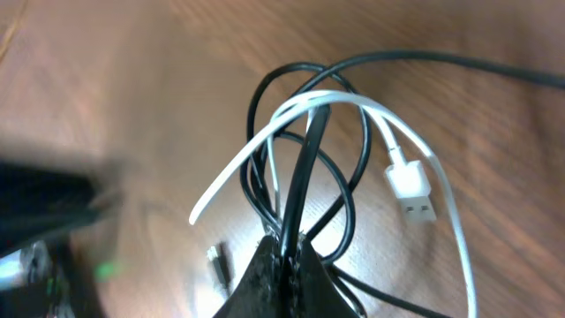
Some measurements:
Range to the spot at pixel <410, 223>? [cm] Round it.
Depth: 22 cm.
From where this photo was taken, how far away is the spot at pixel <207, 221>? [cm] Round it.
It's about 32 cm away.
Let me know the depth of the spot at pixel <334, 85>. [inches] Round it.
Maybe 10 in.
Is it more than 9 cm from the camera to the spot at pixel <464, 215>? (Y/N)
Y.
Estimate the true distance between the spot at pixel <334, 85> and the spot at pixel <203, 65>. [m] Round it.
My estimate is 0.17 m.
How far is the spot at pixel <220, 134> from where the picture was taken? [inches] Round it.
The spot at pixel <220, 134> sits about 13 in away.
